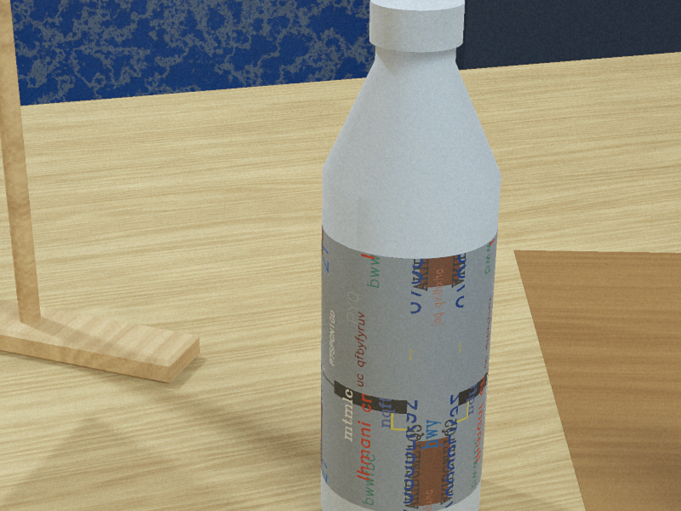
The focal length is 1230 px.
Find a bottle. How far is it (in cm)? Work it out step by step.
Position in the image: (408, 275)
Endpoints: (322, 254), (496, 256)
Apparent size = √((496 − 322)² + (256 − 254)²) = 174 px
Physical size ≈ 5.8 cm
Depth = focal length × physical size ÷ apparent size = 1230 × 5.8 ÷ 174 = 41.0 cm
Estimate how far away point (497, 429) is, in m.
0.514
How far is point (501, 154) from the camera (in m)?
0.838
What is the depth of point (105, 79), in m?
3.541
